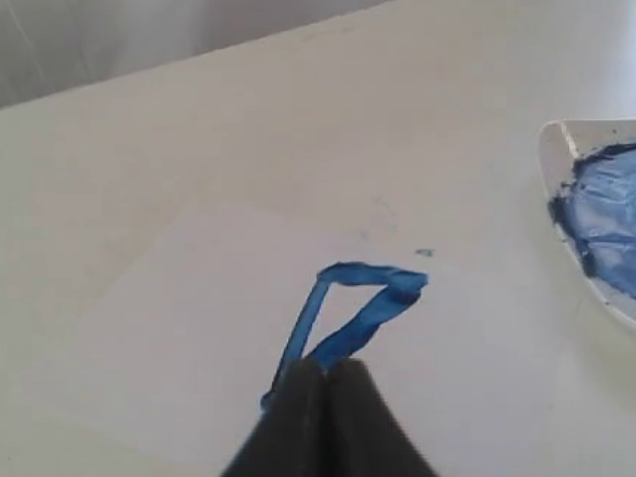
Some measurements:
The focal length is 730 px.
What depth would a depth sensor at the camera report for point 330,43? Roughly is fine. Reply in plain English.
Around 792 mm.
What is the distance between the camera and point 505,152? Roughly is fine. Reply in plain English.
It's roughly 626 mm from the lens.
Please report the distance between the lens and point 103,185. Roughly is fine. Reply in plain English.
Approximately 611 mm.
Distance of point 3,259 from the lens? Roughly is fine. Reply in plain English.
Estimated at 545 mm.
